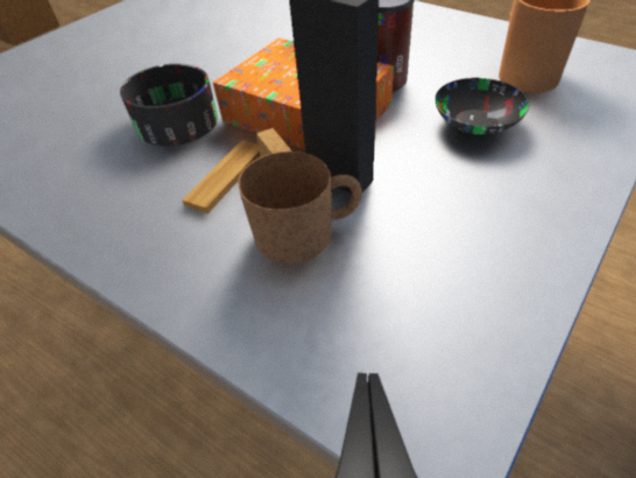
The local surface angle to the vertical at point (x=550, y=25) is 1 deg.
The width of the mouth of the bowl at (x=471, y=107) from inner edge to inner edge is 11.1 cm.
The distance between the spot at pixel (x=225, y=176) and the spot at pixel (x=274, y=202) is 8.1 cm.
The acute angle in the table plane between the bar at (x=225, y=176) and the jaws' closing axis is 67 deg.
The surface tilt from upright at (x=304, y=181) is 2 deg.
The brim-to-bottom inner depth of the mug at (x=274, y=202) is 6.8 cm.
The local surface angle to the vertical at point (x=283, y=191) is 3 deg.
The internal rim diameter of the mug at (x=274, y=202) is 8.1 cm.
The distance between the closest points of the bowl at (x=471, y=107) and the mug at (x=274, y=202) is 17.5 cm.
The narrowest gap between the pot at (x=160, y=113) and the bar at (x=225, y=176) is 5.7 cm.
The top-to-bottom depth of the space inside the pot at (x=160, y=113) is 4.5 cm.
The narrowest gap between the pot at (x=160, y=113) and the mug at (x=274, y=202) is 17.6 cm.
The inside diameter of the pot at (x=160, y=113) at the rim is 10.0 cm.
